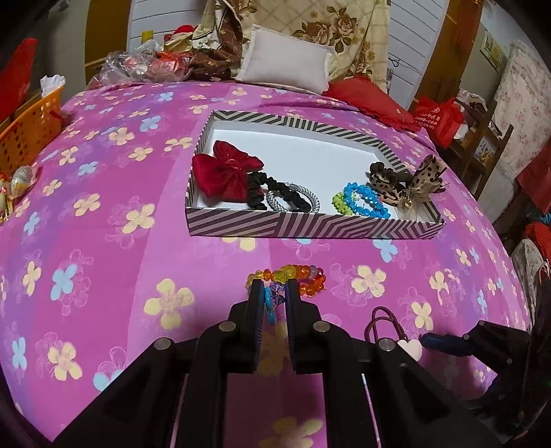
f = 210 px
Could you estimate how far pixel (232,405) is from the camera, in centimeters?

11cm.

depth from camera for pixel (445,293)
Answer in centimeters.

Pixel (445,293) sits about 20cm away.

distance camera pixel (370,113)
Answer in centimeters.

Estimated at 63cm.

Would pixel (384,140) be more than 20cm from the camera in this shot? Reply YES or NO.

YES.

